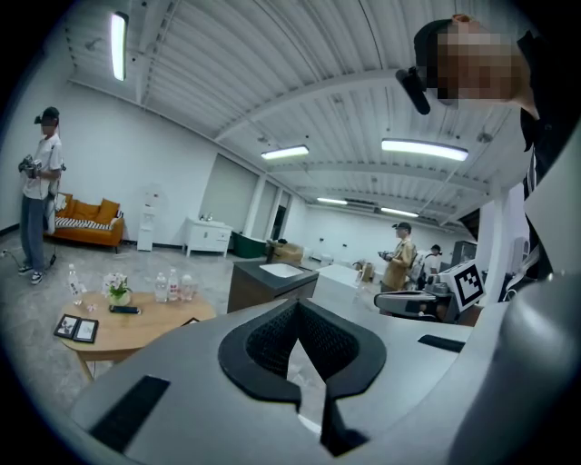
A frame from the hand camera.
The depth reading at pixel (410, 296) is 0.17 meters.
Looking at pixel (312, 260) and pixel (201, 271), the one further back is pixel (312, 260).
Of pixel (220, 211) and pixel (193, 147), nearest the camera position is pixel (193, 147).
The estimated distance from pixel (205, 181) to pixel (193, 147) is 0.88 meters.
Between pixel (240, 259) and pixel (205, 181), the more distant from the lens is pixel (240, 259).
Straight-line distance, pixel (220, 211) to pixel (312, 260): 4.20 meters.
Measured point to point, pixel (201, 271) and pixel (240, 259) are 1.39 meters apart.
